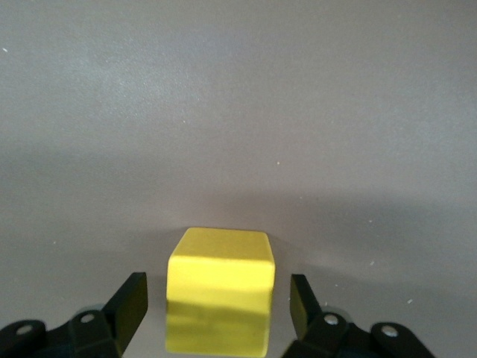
**Is the separation between the yellow block and the tool tip below 4 cm?**
Yes.

